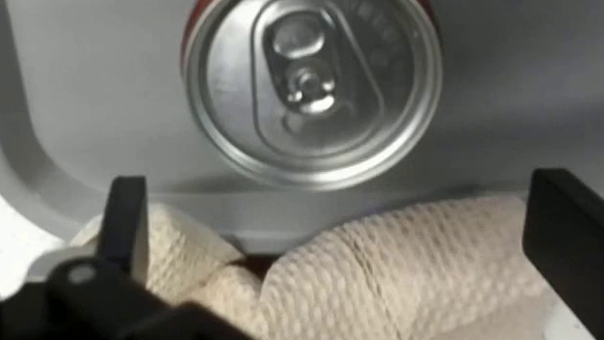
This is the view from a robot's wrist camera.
Question: At which pixel can you see the crumpled beige cloth, and how far away, in mm? Not visible? Then just say "missing".
Answer: column 401, row 274, 251 millimetres

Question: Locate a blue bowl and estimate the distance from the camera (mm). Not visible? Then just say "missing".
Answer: missing

